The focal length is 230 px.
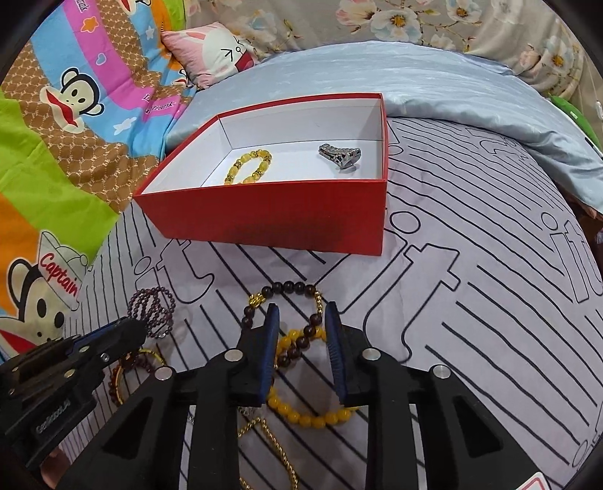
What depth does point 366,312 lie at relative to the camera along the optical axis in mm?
143

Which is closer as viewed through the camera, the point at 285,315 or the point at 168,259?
the point at 285,315

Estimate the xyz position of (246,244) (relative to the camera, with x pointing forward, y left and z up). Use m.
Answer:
(0.197, 0.048, 0.008)

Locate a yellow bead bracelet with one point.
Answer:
(308, 419)

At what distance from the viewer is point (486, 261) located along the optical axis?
0.138m

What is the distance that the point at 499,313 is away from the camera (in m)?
0.114

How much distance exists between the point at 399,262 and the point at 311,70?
58.4 centimetres

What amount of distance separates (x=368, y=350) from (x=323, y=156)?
0.232 meters

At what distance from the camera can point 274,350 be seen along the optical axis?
91 mm

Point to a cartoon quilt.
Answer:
[57,113]

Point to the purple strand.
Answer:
(151,311)

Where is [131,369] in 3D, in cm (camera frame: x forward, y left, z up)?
(14.6, 15.1, -10.2)

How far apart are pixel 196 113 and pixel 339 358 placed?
1.837 ft

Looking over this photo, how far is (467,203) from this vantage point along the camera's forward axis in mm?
173

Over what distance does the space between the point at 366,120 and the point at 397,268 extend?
7.53 inches

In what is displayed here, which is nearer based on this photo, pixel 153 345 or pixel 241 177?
pixel 153 345

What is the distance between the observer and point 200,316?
16.5cm

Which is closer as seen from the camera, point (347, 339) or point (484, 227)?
point (347, 339)

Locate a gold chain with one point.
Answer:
(271, 437)

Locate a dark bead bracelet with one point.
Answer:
(288,291)

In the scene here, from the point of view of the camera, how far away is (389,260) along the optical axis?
0.524 ft

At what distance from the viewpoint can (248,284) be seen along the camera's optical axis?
17.3 cm
